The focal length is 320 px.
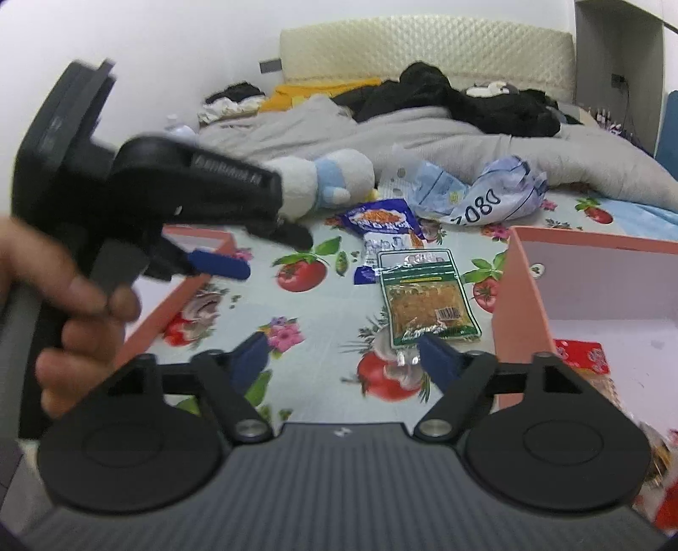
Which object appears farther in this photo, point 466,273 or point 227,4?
point 227,4

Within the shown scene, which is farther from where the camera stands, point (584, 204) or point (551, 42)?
point (551, 42)

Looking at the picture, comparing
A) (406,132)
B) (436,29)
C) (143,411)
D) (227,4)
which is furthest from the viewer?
(227,4)

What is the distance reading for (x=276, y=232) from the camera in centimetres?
19.4

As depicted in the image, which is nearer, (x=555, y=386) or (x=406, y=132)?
(x=555, y=386)

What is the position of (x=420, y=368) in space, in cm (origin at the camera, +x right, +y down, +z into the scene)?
(7.4, 10.3, 28.7)

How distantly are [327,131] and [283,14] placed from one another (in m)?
1.50

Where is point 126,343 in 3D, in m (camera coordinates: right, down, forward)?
(-0.252, 0.094, 0.292)

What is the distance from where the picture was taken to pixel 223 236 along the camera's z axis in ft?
1.58

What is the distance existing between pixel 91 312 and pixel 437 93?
900 millimetres

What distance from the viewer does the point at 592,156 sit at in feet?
1.72

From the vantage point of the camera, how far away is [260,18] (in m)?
1.58

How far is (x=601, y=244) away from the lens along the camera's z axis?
0.796 ft

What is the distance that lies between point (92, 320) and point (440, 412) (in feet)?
0.55

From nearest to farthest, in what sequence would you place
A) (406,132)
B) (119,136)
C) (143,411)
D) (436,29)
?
(143,411)
(406,132)
(119,136)
(436,29)

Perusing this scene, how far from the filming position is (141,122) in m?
1.26

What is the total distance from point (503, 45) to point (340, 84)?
3.265 ft

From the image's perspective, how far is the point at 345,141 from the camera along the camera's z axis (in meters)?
0.61

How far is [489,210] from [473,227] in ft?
0.14

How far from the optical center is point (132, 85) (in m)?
1.13

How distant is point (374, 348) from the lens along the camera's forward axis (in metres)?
0.32

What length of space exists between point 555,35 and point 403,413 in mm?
2075

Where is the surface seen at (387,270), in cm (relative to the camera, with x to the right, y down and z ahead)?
(5.4, 1.0, 39.2)
